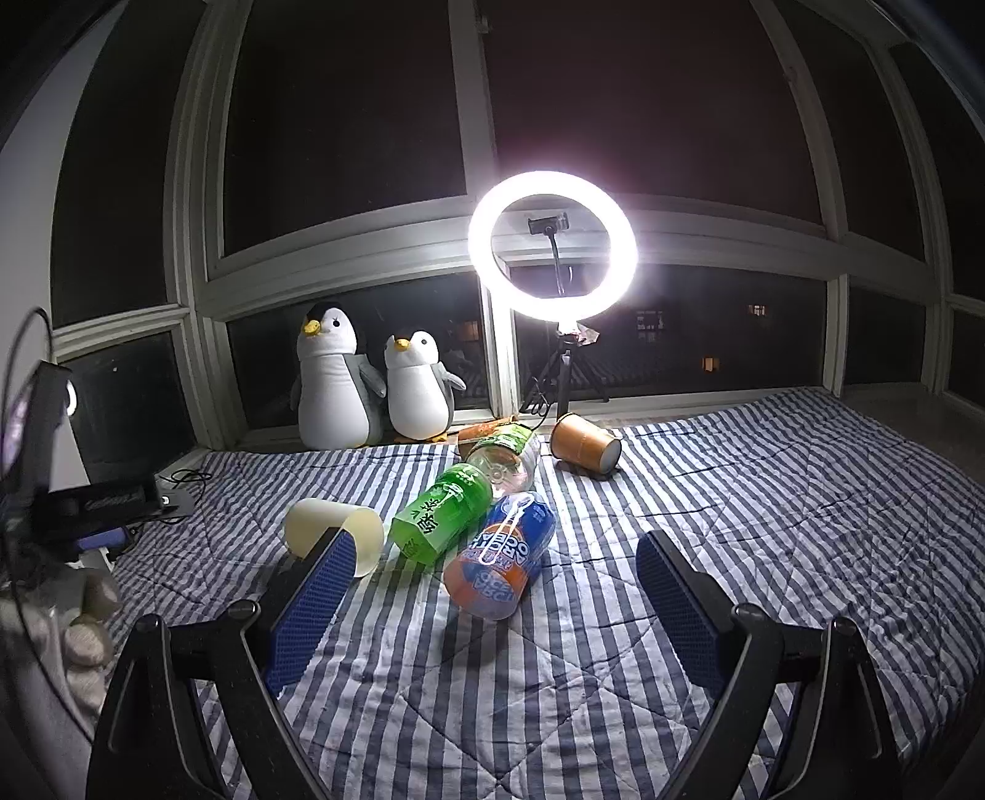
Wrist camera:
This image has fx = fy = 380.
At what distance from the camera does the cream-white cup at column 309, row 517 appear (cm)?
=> about 35.9 centimetres
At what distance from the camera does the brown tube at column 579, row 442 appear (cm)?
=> about 51.8 centimetres
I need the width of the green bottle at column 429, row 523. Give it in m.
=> about 0.058 metres
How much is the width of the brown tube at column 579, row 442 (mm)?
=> about 61 millimetres
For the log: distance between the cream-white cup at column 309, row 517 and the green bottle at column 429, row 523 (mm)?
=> about 131 millimetres
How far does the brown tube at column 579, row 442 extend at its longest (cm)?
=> about 10.2 centimetres
